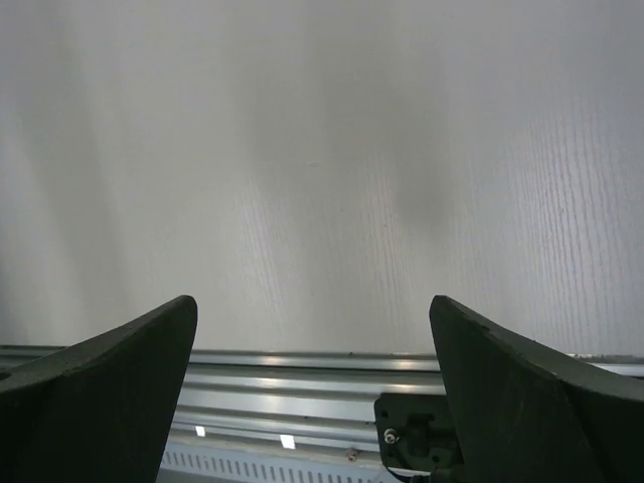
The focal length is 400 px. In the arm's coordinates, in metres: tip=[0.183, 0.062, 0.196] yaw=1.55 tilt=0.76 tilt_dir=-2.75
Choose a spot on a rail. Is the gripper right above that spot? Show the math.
Rail: pixel (303, 373)
Where the gripper would land: (395, 229)
Gap right in the image ≈ -0.085 m
Gap up in the image ≈ -0.148 m
Image right, in the arm's axes = (cos(yaw), sin(yaw)) = (cos(1.55), sin(1.55)) = (0.021, 1.000)
Image up, in the arm's axes = (-sin(yaw), cos(yaw)) = (-1.000, 0.021)
Move = gap right × image right + gap up × image up = -0.085 × (0.021, 1.000) + (-0.148) × (-1.000, 0.021) = (0.146, -0.088) m
Goal = tip + move = (0.183, 0.062) + (0.146, -0.088) = (0.329, -0.026) m
Length of the move = √(0.146² + (-0.088)²) = 0.170 m
Lined up (within 0.02 m)? 0.170 ≥ 0.02, so no
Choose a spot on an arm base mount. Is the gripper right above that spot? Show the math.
Arm base mount: pixel (413, 434)
Where the gripper would land: (395, 229)
Gap right in the image ≈ 0.023 m
Gap up in the image ≈ -0.185 m
Image right, in the arm's axes = (cos(yaw), sin(yaw)) = (cos(1.55), sin(1.55)) = (0.021, 1.000)
Image up, in the arm's axes = (-sin(yaw), cos(yaw)) = (-1.000, 0.021)
Move = gap right × image right + gap up × image up = 0.023 × (0.021, 1.000) + (-0.185) × (-1.000, 0.021) = (0.185, 0.019) m
Goal = tip + move = (0.183, 0.062) + (0.185, 0.019) = (0.368, 0.081) m
Length of the move = √(0.185² + 0.019²) = 0.186 m
Lined up (within 0.02 m)? 0.186 ≥ 0.02, so no
